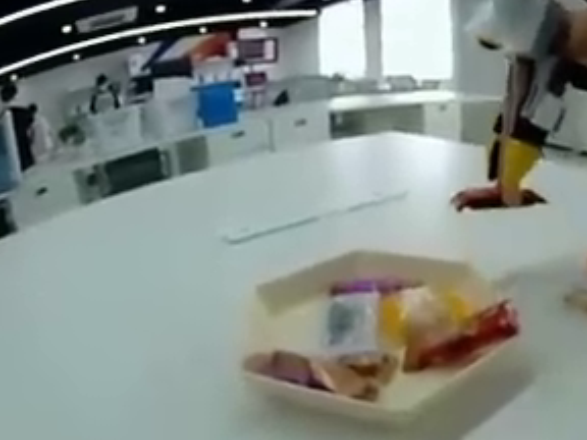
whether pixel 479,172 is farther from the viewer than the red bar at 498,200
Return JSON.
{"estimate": true}

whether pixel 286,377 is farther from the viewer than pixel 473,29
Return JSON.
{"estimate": false}

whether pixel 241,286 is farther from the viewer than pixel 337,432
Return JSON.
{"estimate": true}

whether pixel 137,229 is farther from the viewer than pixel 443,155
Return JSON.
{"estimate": false}

